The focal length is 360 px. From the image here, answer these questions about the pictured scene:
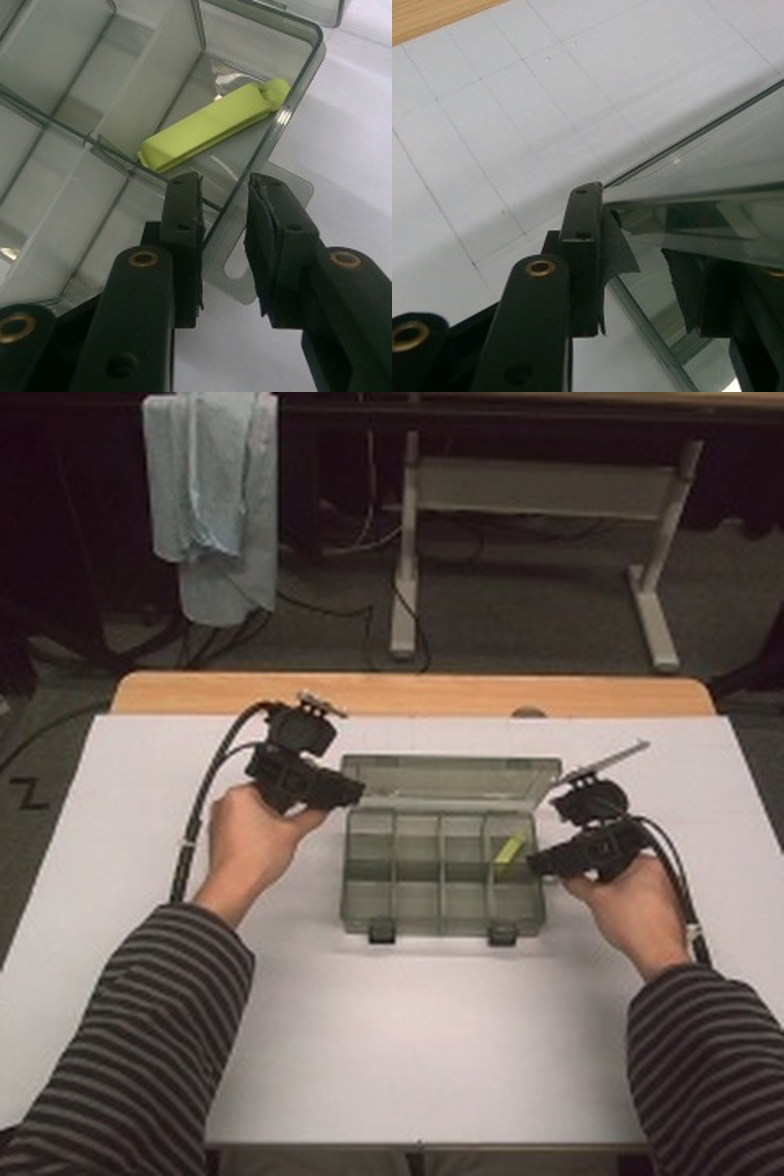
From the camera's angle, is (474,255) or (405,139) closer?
(474,255)

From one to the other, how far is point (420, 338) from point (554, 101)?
18.7 cm

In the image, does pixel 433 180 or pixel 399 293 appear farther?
pixel 433 180

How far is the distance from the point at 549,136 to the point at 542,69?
0.051m

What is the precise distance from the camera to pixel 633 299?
0.607 feet

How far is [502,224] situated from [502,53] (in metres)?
0.119

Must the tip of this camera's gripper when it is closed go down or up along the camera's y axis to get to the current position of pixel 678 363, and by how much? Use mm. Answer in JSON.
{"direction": "down", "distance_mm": 76}

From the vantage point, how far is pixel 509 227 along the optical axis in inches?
7.68

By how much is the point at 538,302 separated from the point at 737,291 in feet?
0.134

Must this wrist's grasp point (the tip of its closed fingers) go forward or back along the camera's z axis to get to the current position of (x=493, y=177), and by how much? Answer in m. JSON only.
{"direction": "forward", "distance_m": 0.092}

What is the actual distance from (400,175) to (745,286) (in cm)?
19.2

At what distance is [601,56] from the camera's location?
24.3 cm

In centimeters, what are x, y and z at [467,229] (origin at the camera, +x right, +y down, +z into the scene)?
(-6.4, 1.8, 19.3)

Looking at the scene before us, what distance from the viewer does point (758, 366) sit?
64 millimetres

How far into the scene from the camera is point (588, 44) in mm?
246

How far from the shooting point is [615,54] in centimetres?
24.5

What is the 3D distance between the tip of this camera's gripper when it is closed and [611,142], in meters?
0.114

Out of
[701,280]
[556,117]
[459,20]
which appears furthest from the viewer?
[459,20]

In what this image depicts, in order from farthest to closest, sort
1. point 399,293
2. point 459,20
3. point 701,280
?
1. point 459,20
2. point 399,293
3. point 701,280

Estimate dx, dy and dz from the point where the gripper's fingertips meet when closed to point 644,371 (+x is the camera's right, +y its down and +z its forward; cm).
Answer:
(1.4, 7.9, 6.1)

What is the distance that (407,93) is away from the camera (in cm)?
22.1

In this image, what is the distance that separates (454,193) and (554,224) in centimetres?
5.8

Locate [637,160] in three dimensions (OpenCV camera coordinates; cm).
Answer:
(3.1, -2.1, 21.6)

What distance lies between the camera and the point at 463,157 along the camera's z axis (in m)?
0.208

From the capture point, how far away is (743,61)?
0.252m

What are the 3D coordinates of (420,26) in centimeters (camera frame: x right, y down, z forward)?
(-12.1, -12.2, 26.0)

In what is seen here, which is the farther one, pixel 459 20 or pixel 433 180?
pixel 459 20
